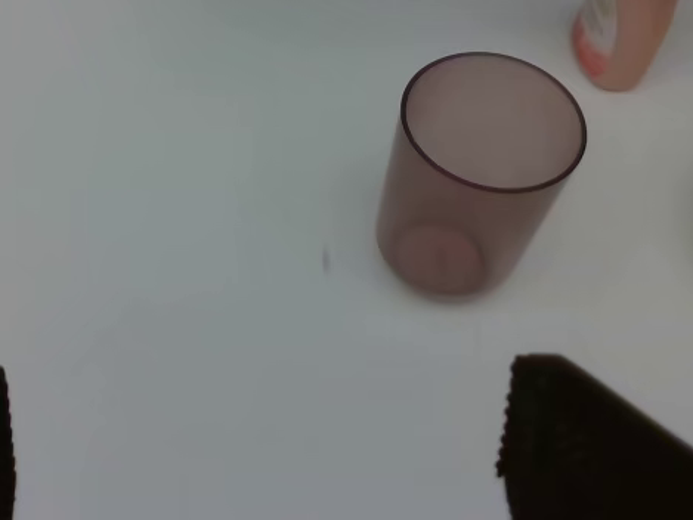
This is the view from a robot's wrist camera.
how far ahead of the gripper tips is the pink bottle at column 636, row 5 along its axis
12.9 inches in the pointing direction.

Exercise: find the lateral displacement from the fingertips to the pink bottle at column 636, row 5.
Something like 7.6 inches to the right.

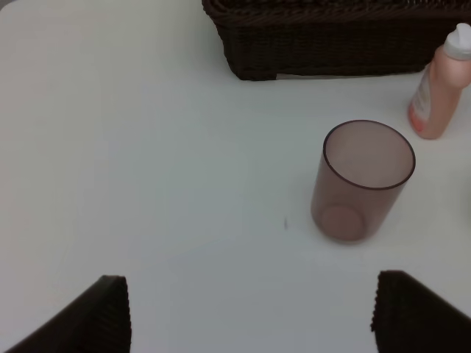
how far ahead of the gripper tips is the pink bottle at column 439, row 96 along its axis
12.9 inches in the pointing direction.

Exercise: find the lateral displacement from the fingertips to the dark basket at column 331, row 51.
Something like 3.9 inches to the right.

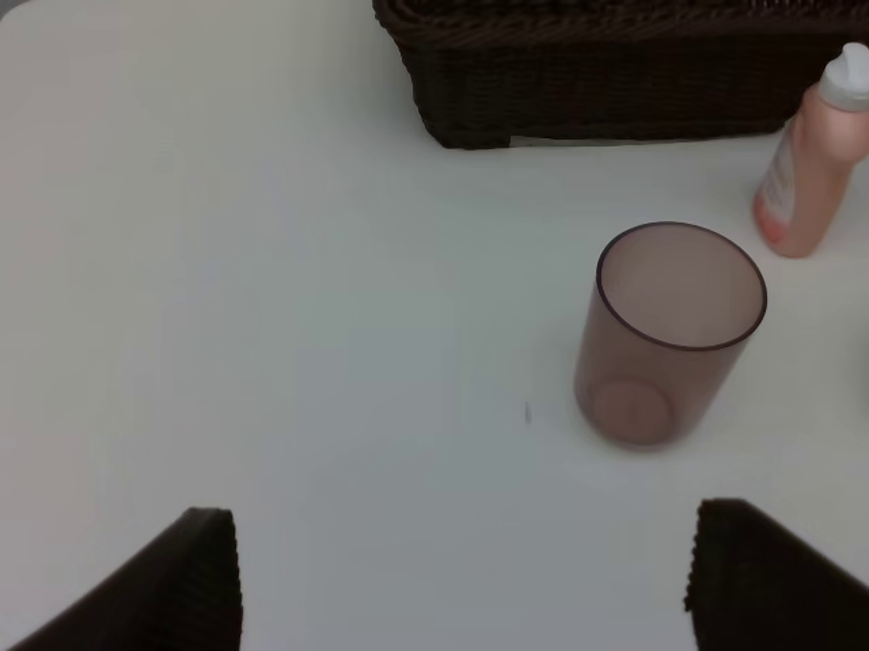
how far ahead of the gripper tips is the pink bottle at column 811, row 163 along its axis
12.9 inches in the pointing direction.

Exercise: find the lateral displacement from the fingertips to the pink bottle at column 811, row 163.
Something like 7.5 inches to the right.

